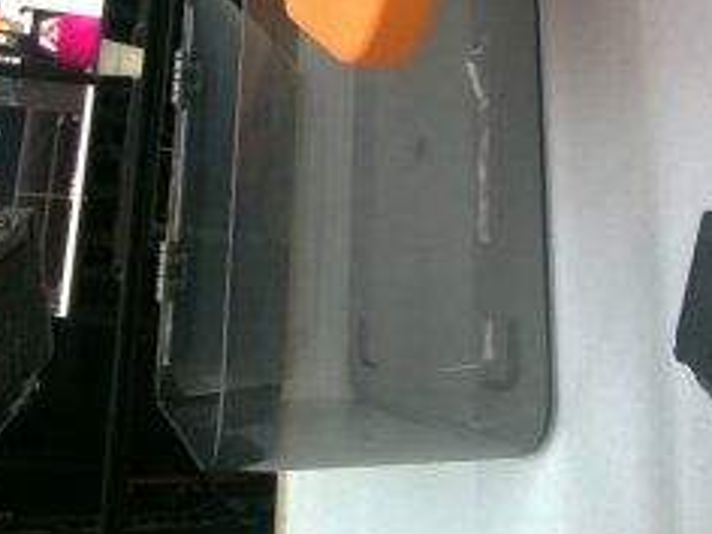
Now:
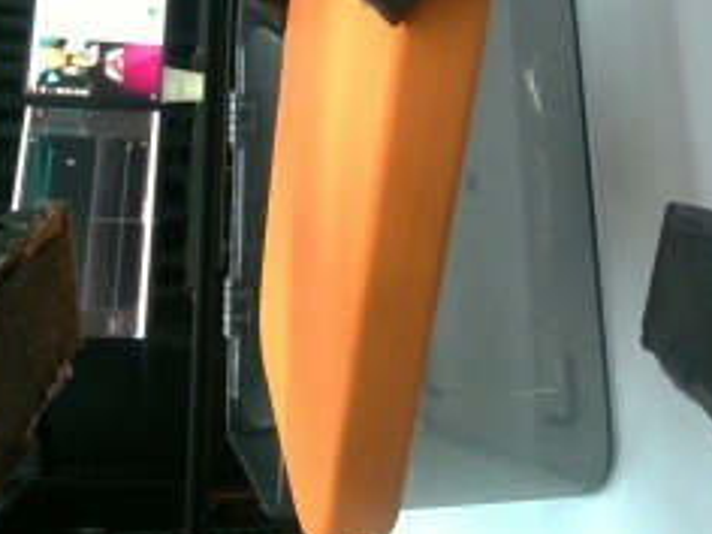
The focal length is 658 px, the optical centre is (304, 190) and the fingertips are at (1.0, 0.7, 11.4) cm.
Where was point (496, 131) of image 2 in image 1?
[446, 106]
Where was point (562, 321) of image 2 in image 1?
[503, 287]
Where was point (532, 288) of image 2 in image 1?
[479, 253]
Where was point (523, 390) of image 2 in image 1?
[463, 360]
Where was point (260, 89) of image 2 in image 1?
[209, 51]
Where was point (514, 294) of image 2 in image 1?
[460, 259]
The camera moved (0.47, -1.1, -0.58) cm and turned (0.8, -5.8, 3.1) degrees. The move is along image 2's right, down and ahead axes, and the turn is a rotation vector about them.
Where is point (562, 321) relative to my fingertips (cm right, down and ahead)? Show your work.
In image 1: (503, 287)
Lens distortion: small
Without the rotation = (503, 287) rotated by (-0.8, 5.8, -3.1) degrees = (584, 287)
Parallax in y = 287 - 321 = -34 px
Pixels from centre = 287 - 190 = 97 px
Depth = (focal length * move down - pixels from centre * move ahead) / parallax = (658 * (-1.1) - 97 * (-0.58)) / (-34) = (-723.8 - (-56.26)) / (-34) = -667.54 / (-34) = 19.6 cm
Right of the camera = (x - centre x) * depth / focal length = (562 - 304) * 19.6 / 658 = 7.7 cm
Down from the camera = (y - centre y) * depth / focal length = (321 - 190) * 19.6 / 658 = 3.9 cm
Offset = (right, down, depth) - fingertips = (7.7, 3.9, 19.6) - (1.0, 0.7, 11.4) = (6.7, 3.2, 8.2) cm
Between the fingers? no
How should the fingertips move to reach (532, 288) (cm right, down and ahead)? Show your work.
In image 1: (479, 253)
Lens distortion: small
Without the rotation = (479, 253) rotated by (-0.8, 5.8, -3.1) degrees = (556, 253)
Parallax in y = 253 - 288 = -35 px
Pixels from centre = 253 - 190 = 63 px
Depth = (focal length * move down - pixels from centre * move ahead) / parallax = (658 * (-1.1) - 63 * (-0.58)) / (-35) = (-723.8 - (-36.54)) / (-35) = -687.26 / (-35) = 19.6 cm
Right of the camera = (x - centre x) * depth / focal length = (532 - 304) * 19.6 / 658 = 6.8 cm
Down from the camera = (y - centre y) * depth / focal length = (288 - 190) * 19.6 / 658 = 2.9 cm
Offset = (right, down, depth) - fingertips = (6.8, 2.9, 19.6) - (1.0, 0.7, 11.4) = (5.8, 2.2, 8.2) cm
Between the fingers? no
